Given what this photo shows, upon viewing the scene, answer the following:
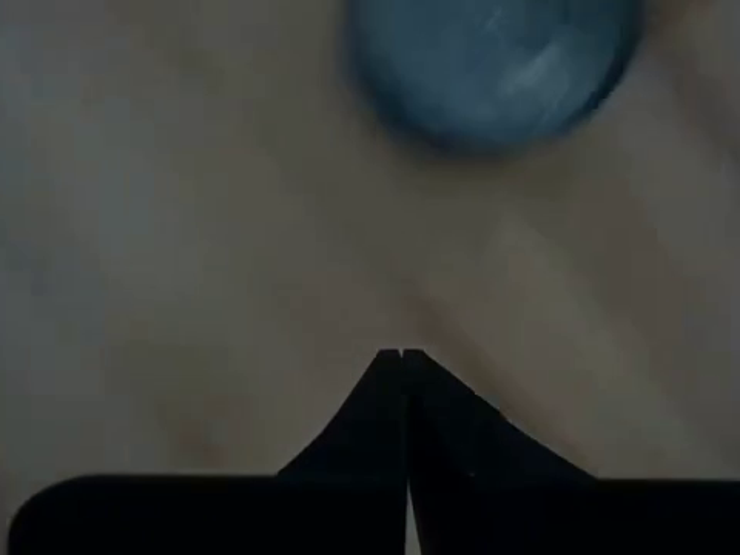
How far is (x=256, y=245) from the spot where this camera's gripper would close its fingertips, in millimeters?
70

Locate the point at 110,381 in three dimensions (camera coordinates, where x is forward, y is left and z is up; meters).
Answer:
(0.149, 0.079, -0.032)

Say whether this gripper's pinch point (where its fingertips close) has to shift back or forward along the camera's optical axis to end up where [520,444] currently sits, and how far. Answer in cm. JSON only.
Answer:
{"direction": "back", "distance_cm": 4.5}

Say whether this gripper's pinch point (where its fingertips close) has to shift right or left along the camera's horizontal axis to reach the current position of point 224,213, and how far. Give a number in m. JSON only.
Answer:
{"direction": "left", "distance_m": 0.053}

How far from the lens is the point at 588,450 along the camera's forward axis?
178 millimetres

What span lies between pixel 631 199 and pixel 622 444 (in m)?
0.088

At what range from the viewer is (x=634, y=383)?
181 mm

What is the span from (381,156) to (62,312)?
10.9 centimetres

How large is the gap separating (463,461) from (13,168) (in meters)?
0.153

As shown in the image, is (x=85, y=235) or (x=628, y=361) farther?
(x=628, y=361)

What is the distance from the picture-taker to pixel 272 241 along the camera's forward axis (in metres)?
0.157

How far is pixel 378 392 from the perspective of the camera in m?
0.080

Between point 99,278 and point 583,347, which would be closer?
point 99,278

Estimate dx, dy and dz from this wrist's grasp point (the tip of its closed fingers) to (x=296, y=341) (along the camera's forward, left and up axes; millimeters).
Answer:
(50, 31, -1)

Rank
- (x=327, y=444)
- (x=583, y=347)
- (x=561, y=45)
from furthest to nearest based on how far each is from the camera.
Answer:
(x=583, y=347), (x=561, y=45), (x=327, y=444)

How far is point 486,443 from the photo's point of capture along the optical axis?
65 mm

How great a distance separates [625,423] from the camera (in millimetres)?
181

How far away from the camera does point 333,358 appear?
0.528 ft

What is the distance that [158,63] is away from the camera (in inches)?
5.93

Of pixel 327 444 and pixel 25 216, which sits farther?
pixel 25 216

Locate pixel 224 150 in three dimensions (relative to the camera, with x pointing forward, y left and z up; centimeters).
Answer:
(15.4, 4.6, 4.0)

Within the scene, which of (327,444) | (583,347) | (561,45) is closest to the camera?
(327,444)

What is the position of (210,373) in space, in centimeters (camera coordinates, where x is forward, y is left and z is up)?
(15.4, 5.0, -3.0)

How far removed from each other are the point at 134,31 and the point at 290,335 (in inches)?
4.11

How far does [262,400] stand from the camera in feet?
0.515

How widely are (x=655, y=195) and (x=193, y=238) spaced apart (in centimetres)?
16.1
